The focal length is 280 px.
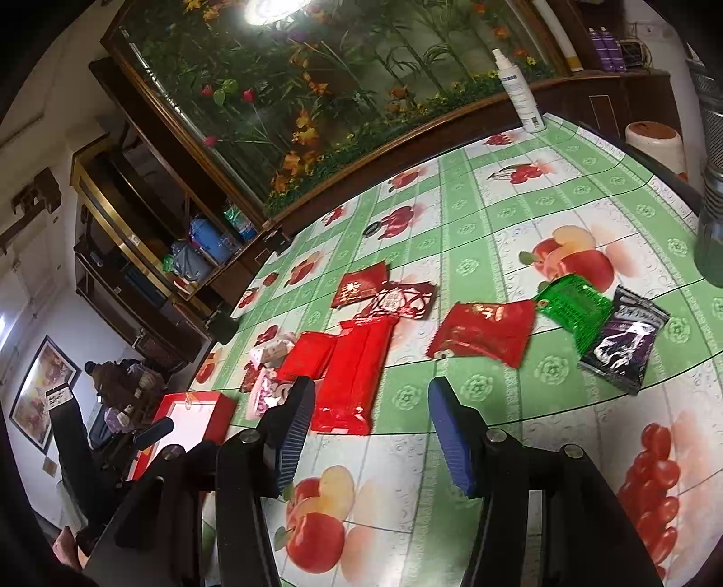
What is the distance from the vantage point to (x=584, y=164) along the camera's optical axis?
238 mm

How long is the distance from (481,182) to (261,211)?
4.854 feet

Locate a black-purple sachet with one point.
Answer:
(624, 346)

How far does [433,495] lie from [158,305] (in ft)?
14.448

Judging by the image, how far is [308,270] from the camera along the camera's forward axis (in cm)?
50.3

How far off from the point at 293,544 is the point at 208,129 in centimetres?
181.3

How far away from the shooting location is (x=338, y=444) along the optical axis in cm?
20.3

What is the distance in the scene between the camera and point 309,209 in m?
1.403

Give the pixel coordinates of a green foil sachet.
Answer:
(572, 307)

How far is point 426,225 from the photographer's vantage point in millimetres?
356

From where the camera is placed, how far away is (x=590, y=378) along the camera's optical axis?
4.81 inches

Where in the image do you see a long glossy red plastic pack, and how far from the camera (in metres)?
(357,366), 0.232 metres

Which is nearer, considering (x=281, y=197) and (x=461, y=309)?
(x=461, y=309)

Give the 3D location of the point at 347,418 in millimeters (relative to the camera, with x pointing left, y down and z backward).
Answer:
(17, 84, -205)

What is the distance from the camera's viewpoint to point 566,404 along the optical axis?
0.405 feet

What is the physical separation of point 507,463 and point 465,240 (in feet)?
0.858

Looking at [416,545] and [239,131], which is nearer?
[416,545]

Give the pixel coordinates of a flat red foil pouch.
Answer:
(484, 337)

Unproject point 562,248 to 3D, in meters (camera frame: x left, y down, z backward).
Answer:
(-0.168, -0.055, -0.195)

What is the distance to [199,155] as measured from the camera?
3.963 feet

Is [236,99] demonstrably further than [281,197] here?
No
